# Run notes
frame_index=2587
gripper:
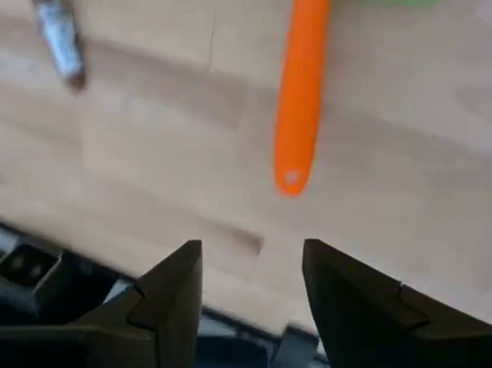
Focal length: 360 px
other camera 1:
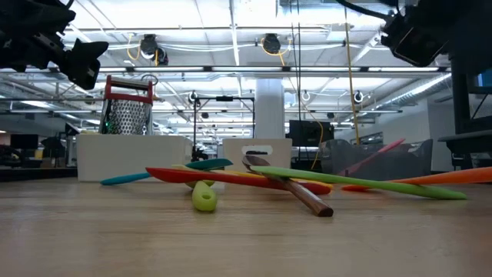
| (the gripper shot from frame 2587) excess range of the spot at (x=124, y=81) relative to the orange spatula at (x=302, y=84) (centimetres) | 5.1 |
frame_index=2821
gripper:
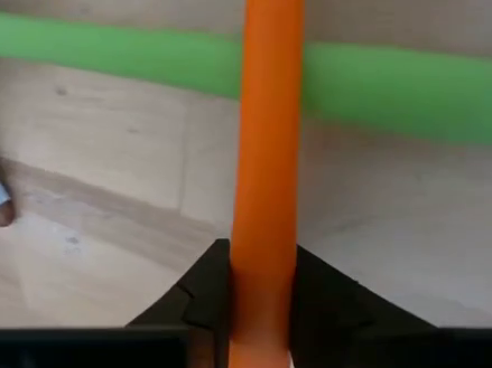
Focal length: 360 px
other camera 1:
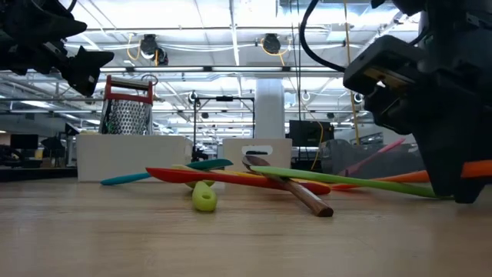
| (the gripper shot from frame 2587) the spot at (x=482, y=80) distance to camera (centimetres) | 14.8 |
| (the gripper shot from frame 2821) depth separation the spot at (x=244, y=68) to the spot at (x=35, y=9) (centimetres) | 2.2 |
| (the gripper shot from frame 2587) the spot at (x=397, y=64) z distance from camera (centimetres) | 15.3 |
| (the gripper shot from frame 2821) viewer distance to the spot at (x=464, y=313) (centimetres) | 10.7 |
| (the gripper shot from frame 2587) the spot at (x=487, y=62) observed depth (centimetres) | 14.4 |
